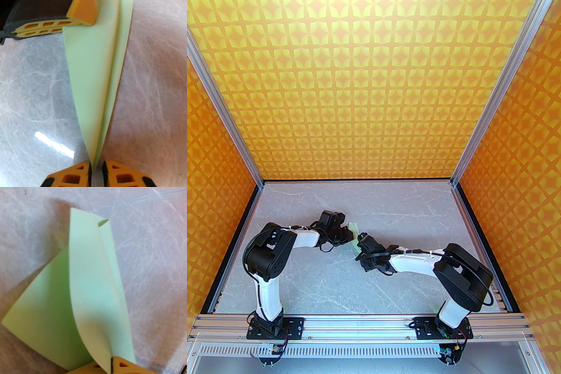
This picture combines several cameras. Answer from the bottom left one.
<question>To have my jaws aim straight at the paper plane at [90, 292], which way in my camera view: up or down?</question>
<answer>In the picture, up.</answer>
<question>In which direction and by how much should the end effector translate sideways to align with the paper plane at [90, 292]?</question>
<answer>Estimate: 0.1 in to the left.</answer>
